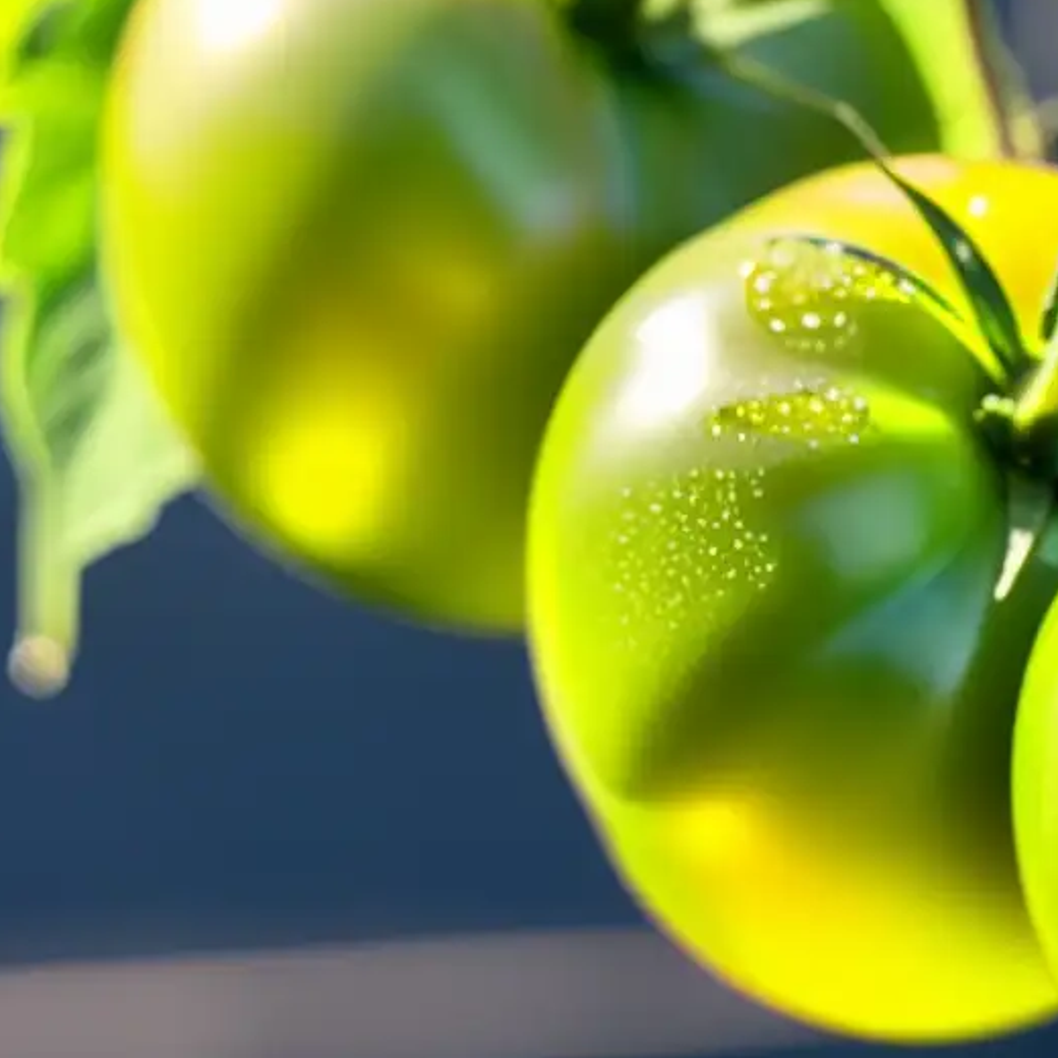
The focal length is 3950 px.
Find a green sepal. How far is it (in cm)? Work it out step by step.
Location: (922, 204)
Edges: (731, 53), (1026, 371)
Apparent span = √((1026 − 731)² + (371 − 53)²) = 434 px
True span ≈ 3.5 cm
Distance from the camera = focal length × true span / apparent span = 3950 × 3.5 / 434 = 31.9 cm
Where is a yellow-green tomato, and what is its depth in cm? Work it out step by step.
Location: (829, 589)
Edges: (766, 1002), (910, 163)
Apparent span = √((910 − 766)² + (1002 − 163)²) = 851 px
True span ≈ 6.9 cm
Distance from the camera = focal length × true span / apparent span = 3950 × 6.9 / 851 = 32.0 cm
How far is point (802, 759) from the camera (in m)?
0.321
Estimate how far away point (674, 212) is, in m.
0.363
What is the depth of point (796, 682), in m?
0.318
